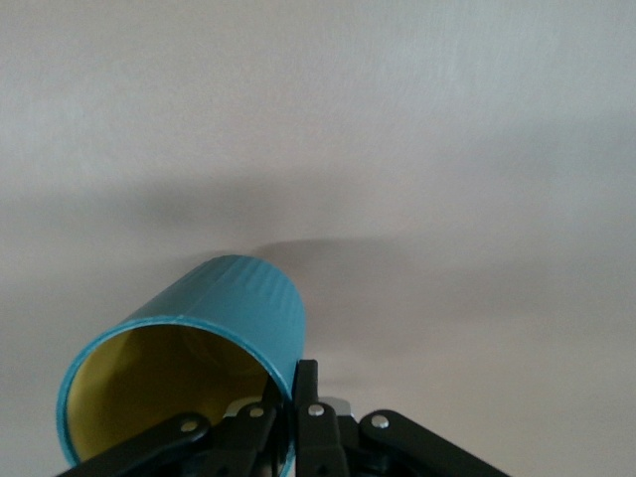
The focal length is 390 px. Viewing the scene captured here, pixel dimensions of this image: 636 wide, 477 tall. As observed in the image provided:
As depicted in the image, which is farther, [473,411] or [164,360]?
[473,411]

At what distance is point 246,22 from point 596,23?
0.188m

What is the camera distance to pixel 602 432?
0.911ft

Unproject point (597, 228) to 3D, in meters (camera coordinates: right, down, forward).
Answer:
(0.172, -0.007, 0.236)

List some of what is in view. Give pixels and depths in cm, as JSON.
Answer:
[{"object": "cup", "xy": [224, 327], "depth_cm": 12.0}]

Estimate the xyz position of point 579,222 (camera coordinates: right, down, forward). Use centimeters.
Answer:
(16.0, -1.1, 23.5)

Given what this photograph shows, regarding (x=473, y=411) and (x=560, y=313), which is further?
(x=473, y=411)

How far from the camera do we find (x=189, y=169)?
22.8 cm

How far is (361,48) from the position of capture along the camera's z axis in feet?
0.688

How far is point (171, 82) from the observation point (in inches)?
8.47

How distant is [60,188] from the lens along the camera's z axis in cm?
23.1

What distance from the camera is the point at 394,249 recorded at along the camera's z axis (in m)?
0.241

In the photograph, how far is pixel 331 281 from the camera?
247 millimetres

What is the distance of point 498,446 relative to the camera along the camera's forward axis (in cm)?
28.2

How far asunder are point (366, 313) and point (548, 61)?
0.181 metres

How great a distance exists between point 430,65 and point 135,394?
8.63 inches

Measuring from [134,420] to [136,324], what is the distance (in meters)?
0.061

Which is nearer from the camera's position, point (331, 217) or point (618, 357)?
point (331, 217)
